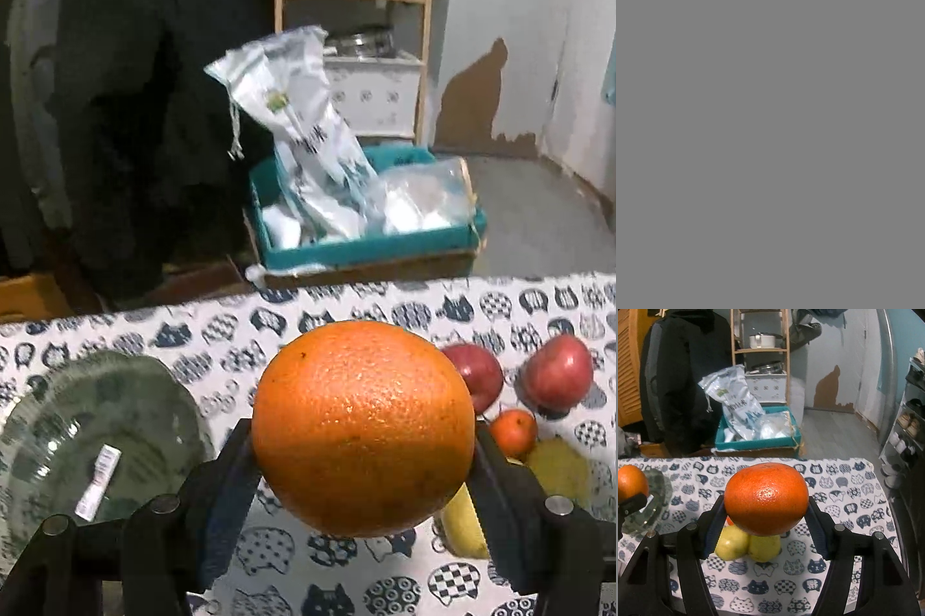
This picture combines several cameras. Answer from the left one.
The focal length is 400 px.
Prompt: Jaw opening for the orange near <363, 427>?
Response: I'd say 2.3 inches.

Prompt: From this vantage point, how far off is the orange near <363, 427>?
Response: Around 3.5 inches.

